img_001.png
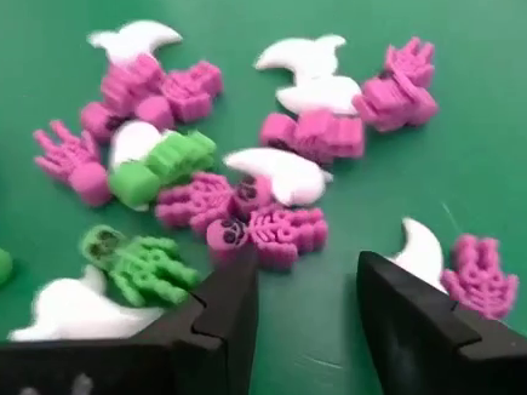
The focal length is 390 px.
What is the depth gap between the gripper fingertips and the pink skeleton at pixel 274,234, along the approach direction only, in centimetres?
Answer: 0.9 cm
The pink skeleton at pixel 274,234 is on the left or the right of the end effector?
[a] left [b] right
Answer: [a]
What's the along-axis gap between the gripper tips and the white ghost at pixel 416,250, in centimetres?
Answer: 0.8 cm
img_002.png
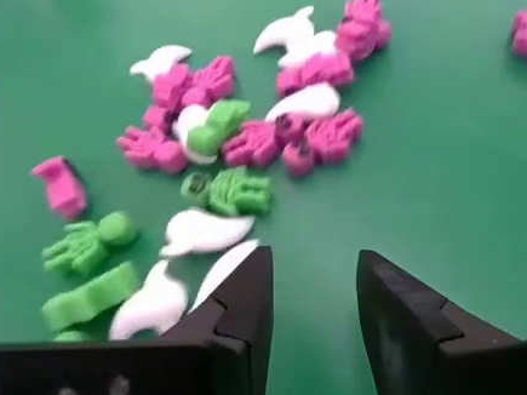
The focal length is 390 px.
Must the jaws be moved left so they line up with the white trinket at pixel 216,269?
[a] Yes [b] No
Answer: [a]
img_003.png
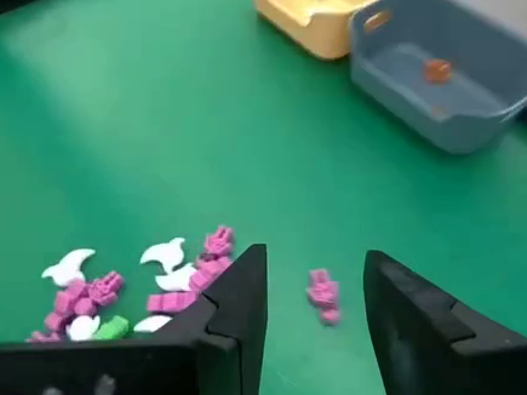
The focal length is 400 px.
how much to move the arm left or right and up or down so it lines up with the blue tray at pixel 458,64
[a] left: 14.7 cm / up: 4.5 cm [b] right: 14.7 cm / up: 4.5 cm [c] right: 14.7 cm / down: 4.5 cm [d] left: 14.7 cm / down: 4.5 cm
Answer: [b]
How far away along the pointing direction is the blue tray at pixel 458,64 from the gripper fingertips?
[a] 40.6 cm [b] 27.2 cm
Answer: [b]
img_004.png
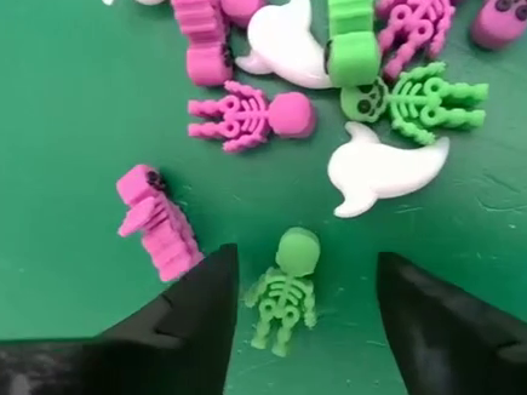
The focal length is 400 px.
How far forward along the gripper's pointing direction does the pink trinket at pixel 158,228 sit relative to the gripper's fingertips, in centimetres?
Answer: 0.9 cm
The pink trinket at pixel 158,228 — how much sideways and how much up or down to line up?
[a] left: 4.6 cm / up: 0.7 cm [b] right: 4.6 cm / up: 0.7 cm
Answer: [a]
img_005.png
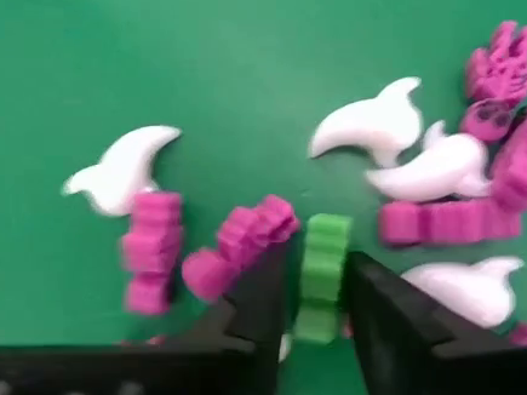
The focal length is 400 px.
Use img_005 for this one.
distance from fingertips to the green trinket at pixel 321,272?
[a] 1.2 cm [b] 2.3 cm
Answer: [a]
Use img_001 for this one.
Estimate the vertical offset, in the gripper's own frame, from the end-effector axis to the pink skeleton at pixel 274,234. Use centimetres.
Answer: up: 0.6 cm
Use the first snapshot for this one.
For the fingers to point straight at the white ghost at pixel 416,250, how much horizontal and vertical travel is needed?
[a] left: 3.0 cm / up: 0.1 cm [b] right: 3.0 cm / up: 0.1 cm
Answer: [b]
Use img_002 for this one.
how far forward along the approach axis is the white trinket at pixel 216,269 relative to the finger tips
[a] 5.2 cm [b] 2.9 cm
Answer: [b]
